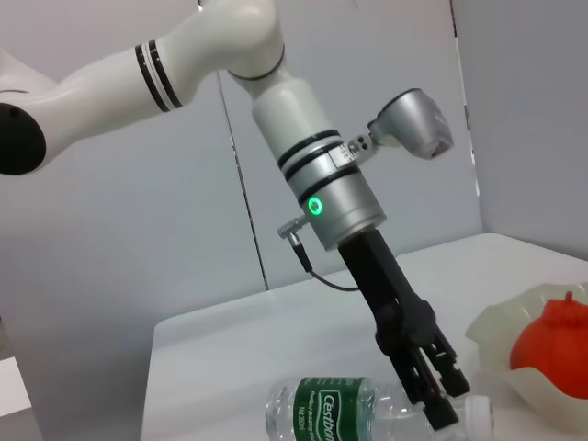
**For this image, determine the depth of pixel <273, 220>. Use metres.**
About 0.937 metres.

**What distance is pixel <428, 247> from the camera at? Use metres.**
About 1.015 metres.

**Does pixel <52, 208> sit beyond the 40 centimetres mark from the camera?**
Yep.

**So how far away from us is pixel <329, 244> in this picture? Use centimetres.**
About 42.3 centimetres.

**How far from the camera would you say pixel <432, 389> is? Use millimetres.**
About 390 millimetres.

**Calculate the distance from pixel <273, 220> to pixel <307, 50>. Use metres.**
About 0.282 metres.

